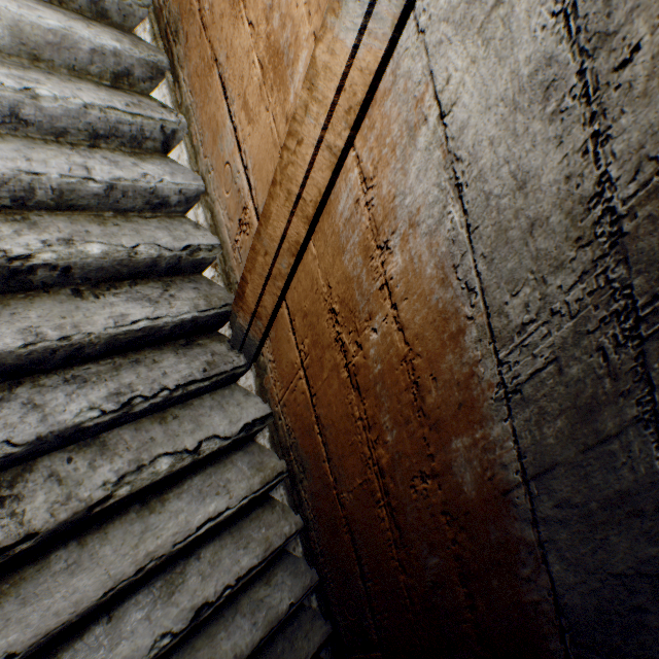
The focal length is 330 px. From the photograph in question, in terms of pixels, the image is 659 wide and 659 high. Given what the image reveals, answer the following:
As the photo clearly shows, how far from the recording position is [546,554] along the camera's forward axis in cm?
90

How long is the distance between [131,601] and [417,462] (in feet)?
4.00

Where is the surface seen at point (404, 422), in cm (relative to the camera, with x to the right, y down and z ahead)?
(26, 32, 113)

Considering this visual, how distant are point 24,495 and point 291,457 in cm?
101

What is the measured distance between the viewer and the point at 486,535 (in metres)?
1.01

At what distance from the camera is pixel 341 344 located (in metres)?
1.25

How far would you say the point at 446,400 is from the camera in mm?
1000

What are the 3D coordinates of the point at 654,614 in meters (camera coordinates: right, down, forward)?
(0.75, 0.65, 0.76)

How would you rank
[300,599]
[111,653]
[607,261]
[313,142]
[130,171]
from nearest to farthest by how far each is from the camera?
[607,261]
[313,142]
[111,653]
[130,171]
[300,599]

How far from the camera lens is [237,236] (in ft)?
5.12

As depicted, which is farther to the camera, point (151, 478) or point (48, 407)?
point (151, 478)

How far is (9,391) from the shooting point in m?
1.14

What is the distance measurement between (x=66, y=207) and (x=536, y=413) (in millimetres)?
1806

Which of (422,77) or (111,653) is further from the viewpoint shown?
(111,653)

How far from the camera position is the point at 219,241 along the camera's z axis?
167 cm

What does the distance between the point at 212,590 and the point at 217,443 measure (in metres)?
0.59

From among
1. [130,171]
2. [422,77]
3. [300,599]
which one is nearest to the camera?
[422,77]

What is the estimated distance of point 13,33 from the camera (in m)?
1.25

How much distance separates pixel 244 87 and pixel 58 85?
0.74 meters

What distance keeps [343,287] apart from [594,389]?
29.8 inches

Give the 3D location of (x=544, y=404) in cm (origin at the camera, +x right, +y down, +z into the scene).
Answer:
(53, 19, 82)

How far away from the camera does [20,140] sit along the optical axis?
1.26m

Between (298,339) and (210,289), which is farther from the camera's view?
(210,289)
